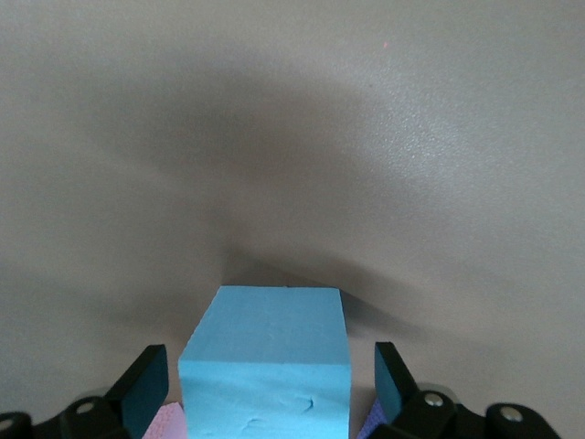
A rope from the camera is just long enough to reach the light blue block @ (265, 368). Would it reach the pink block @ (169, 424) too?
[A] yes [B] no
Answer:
B
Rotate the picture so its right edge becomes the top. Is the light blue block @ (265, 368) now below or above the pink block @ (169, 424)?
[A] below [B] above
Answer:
B
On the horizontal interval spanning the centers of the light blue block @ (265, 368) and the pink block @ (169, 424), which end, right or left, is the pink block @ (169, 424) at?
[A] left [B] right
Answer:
A
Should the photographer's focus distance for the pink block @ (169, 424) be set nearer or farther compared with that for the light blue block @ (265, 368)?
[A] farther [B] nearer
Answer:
A
